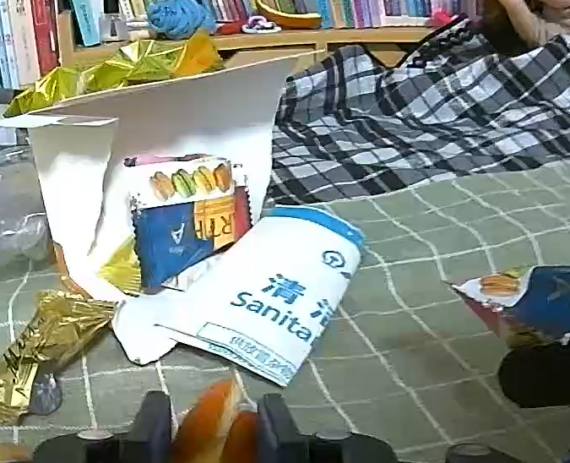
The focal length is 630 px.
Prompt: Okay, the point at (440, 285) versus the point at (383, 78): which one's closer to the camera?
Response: point at (440, 285)

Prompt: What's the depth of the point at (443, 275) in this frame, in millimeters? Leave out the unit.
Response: 314

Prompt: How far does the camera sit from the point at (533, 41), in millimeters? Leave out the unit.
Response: 595

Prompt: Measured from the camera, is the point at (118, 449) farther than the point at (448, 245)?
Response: No.

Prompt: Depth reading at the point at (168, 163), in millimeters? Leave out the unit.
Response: 282

